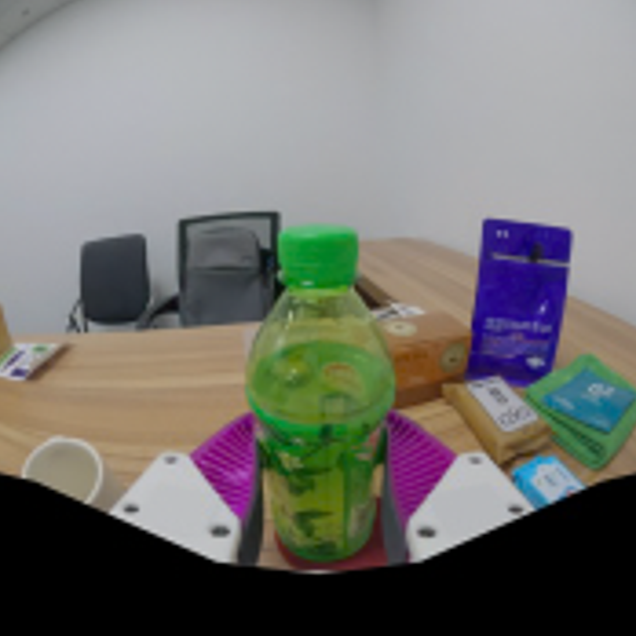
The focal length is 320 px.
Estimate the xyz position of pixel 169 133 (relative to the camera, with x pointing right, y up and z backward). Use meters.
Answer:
(-0.737, 0.883, -1.249)

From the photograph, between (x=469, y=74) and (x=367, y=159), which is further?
(x=367, y=159)

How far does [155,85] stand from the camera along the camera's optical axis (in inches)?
44.54

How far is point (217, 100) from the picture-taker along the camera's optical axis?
1239 millimetres

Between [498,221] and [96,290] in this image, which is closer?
[498,221]

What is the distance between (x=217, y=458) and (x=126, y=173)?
167.3cm

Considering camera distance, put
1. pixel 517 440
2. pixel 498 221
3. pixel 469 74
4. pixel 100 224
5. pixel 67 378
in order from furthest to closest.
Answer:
pixel 100 224, pixel 469 74, pixel 67 378, pixel 498 221, pixel 517 440

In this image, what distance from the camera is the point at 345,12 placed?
1136mm

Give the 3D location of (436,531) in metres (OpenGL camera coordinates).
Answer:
(0.030, -0.056, -0.063)

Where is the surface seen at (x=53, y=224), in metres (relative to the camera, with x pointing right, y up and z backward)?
(-1.485, 0.463, -1.244)

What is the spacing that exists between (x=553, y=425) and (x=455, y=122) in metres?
1.15

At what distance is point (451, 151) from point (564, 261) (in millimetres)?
962

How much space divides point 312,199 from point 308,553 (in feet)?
5.07

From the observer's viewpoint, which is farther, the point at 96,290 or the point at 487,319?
the point at 96,290

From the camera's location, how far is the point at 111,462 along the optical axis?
23.3 cm

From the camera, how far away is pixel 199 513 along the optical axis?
6.9 centimetres

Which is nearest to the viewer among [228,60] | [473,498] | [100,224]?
[473,498]

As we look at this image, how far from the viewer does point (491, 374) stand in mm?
352

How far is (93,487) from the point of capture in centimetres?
16.0

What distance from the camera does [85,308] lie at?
46.96 inches

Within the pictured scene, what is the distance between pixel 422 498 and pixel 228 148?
1599 millimetres

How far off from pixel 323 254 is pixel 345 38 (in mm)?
1840

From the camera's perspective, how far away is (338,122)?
1.40 metres
